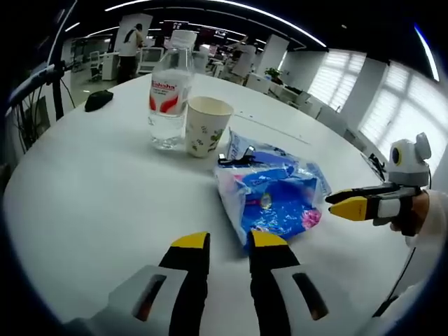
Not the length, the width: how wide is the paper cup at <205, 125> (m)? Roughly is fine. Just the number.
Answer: 0.05
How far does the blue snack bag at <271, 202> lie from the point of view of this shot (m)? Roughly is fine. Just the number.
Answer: 0.17
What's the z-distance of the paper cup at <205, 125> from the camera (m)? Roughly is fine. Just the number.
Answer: 0.18
